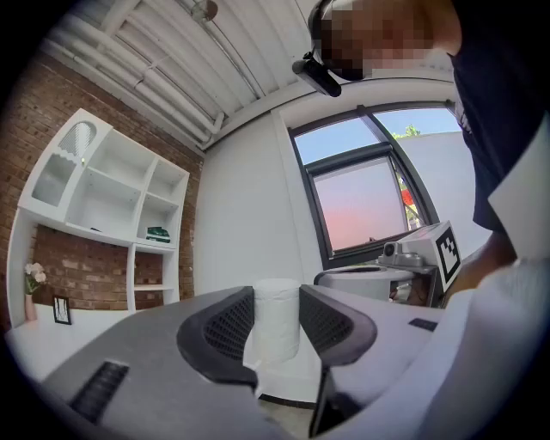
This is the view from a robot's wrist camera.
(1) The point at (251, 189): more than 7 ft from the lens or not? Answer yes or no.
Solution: No
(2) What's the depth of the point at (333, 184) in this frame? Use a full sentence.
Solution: From where the picture was taken, the point at (333, 184) is about 3.9 ft away.
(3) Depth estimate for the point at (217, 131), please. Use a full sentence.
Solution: From where the picture was taken, the point at (217, 131) is about 4.4 ft away.
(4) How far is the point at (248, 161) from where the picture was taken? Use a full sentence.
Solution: Seen from the camera, the point at (248, 161) lies at a depth of 4.1 ft.
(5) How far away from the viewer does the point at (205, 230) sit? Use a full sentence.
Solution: The photo places the point at (205, 230) at a depth of 4.0 ft.
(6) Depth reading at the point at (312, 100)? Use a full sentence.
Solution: From the viewpoint of this photo, the point at (312, 100) is 4.0 ft away.
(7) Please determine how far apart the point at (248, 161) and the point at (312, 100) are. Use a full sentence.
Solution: The distance from the point at (248, 161) to the point at (312, 100) is 3.6 ft.
